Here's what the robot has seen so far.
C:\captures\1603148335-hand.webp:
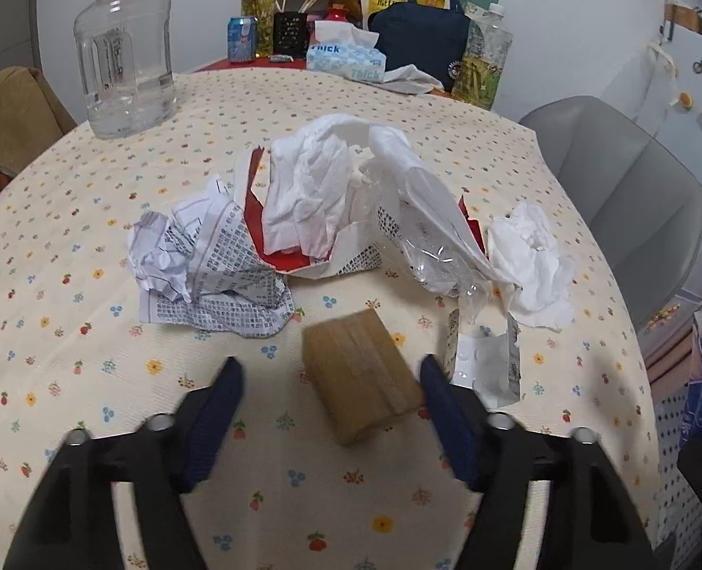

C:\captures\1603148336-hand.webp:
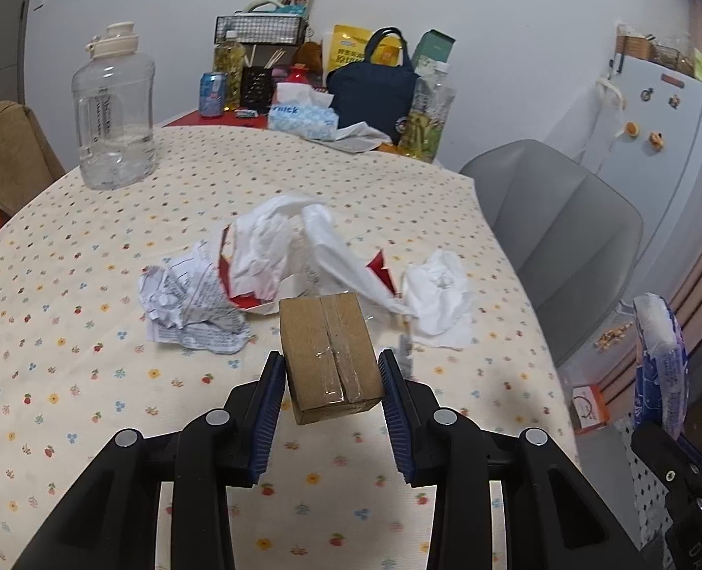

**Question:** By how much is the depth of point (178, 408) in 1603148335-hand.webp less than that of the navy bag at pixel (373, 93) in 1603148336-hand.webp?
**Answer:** 53.2 cm

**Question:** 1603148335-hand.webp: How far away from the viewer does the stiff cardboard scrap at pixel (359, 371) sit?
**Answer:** ~10.9 cm

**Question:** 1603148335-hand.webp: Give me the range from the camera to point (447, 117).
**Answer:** ~40.9 cm

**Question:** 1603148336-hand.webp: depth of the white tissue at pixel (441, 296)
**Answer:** ~26.8 cm

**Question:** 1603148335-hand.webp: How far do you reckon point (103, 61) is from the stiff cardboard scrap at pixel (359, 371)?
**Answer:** ~38.4 cm

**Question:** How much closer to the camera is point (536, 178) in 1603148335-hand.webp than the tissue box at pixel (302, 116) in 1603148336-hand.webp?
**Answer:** 21.3 cm

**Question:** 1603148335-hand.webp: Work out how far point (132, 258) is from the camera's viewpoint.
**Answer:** ~10.7 cm

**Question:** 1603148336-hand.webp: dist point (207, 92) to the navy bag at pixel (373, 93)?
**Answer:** ~38.6 cm

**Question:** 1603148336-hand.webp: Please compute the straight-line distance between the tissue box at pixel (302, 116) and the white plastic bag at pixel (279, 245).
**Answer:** ~44.6 cm

